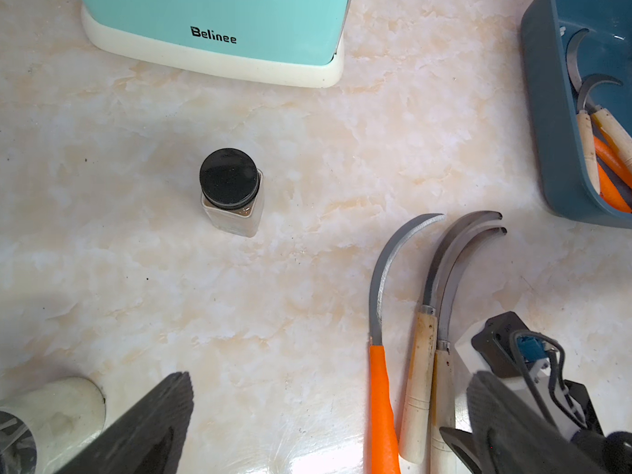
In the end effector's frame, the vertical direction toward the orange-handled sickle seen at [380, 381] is down.
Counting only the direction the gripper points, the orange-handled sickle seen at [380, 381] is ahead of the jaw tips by 13.6 cm.
